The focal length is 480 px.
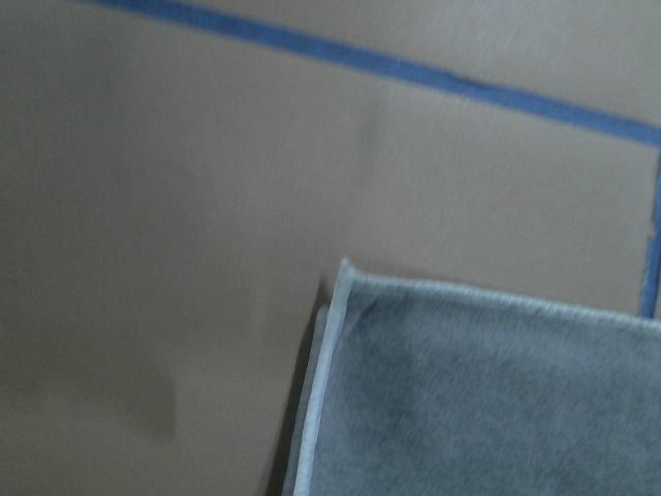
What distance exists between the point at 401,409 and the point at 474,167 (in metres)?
0.107

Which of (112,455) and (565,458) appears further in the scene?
(565,458)

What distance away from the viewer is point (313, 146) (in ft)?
0.652

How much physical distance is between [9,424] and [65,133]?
0.111 meters

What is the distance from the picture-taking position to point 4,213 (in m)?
0.180

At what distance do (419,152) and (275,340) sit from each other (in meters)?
0.099

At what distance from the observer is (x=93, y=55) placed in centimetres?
18.8

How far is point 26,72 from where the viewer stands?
184 millimetres

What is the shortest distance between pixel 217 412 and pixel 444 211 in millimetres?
124

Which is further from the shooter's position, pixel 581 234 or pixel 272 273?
pixel 581 234

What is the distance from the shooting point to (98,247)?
18.5 cm

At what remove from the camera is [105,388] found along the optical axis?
7.19 inches

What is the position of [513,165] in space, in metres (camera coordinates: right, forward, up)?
(0.080, 0.211, 0.037)

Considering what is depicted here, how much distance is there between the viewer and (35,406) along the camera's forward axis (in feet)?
0.586

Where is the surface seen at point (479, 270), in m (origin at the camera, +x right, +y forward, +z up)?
(0.064, 0.206, -0.008)

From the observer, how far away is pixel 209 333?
189 mm

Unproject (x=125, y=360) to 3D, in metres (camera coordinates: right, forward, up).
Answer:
(-0.079, 0.184, -0.042)

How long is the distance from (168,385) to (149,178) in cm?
8.1

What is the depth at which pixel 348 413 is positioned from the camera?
193 millimetres
